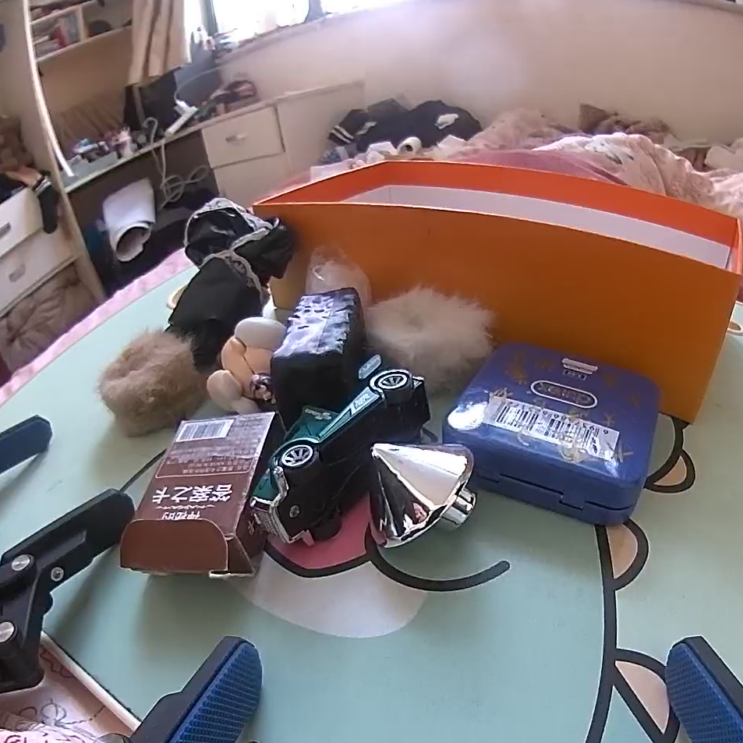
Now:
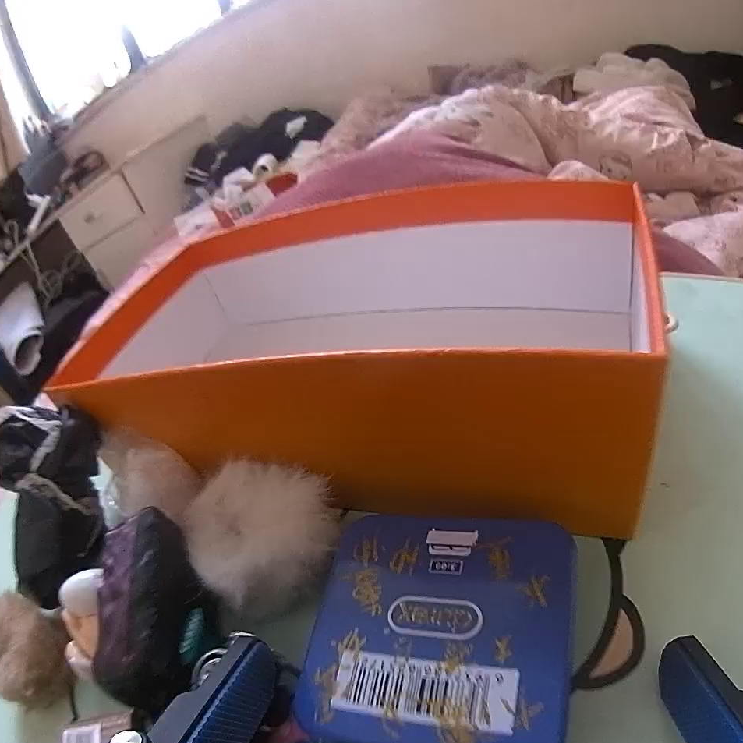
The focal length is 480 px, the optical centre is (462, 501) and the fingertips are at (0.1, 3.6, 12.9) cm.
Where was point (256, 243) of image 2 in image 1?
[443, 174]
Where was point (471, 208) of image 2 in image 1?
[619, 199]
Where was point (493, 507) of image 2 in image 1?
[607, 359]
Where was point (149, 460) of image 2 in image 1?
[341, 272]
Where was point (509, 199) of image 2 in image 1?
[648, 201]
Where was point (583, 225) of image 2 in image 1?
[696, 237]
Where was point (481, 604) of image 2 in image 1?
[597, 396]
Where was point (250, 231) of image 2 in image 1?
[441, 163]
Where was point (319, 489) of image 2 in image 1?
[487, 317]
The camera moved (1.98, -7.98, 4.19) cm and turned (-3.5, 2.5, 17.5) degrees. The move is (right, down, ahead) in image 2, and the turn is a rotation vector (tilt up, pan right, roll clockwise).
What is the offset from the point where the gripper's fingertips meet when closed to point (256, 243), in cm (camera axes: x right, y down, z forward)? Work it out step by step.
In image 1: (443, 174)
Lens distortion: too large to triangulate
Depth by eye ~ 21.1 cm
Right of the camera ~ -11.0 cm
Down from the camera ~ -13.7 cm
From the fingertips = (right, down, depth) - fingertips = (-11.0, -13.7, 21.1) - (0.1, 3.6, 12.9) = (-11.1, -17.3, 8.2) cm
Between the fingers? no
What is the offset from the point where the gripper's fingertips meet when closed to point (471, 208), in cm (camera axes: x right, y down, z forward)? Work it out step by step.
In image 1: (619, 199)
Lens distortion: too large to triangulate
Depth by eye ~ 18.2 cm
Right of the camera ~ 0.4 cm
Down from the camera ~ -12.8 cm
From the fingertips = (right, down, depth) - fingertips = (0.4, -12.8, 18.2) - (0.1, 3.6, 12.9) = (0.3, -16.4, 5.3) cm
Between the fingers? no
